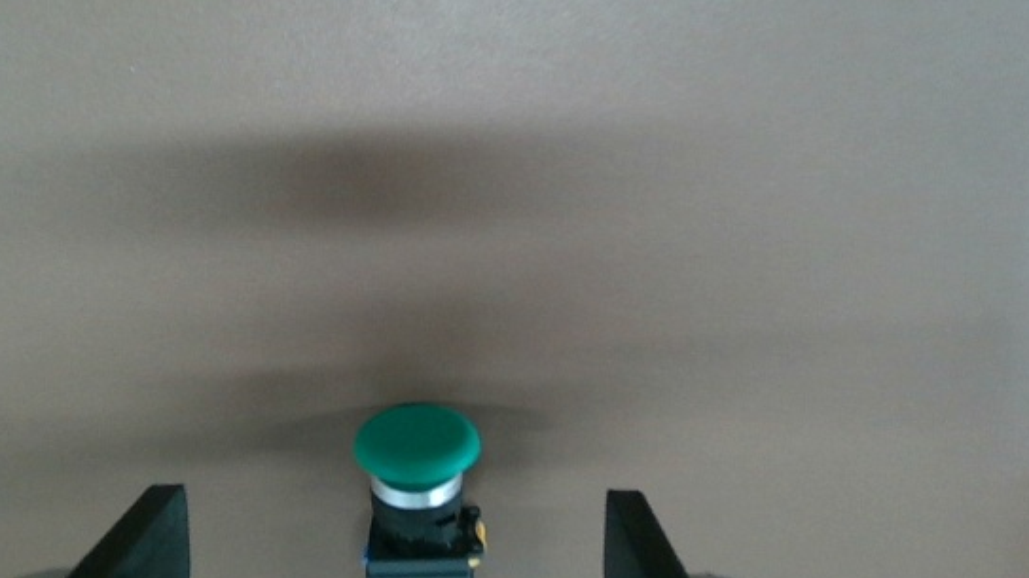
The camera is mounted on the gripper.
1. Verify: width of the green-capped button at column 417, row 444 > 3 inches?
No
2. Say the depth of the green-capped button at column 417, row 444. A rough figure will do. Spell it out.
Nine inches
